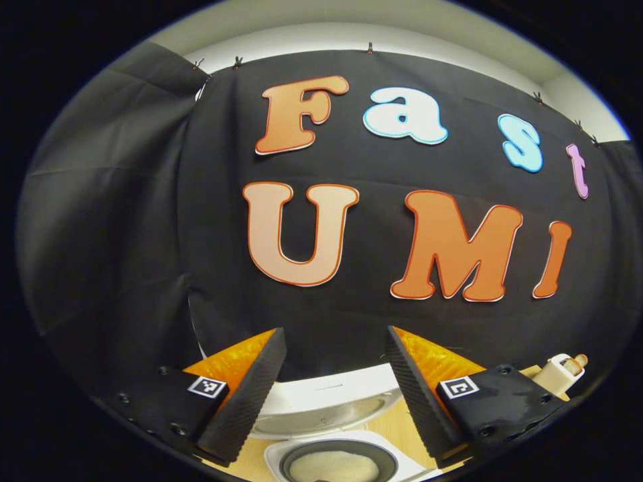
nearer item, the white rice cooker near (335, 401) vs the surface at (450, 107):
The white rice cooker near (335, 401).
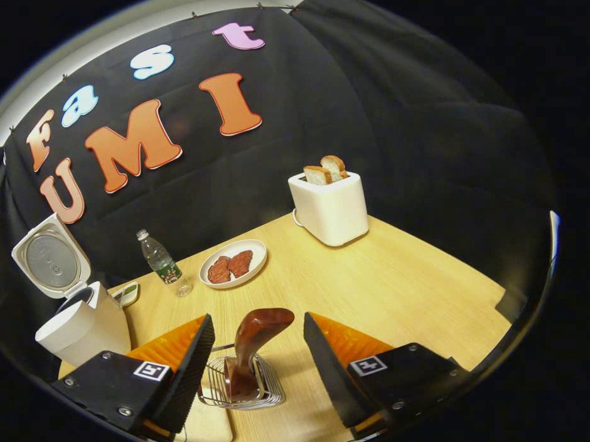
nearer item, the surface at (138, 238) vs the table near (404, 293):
The table near (404, 293).
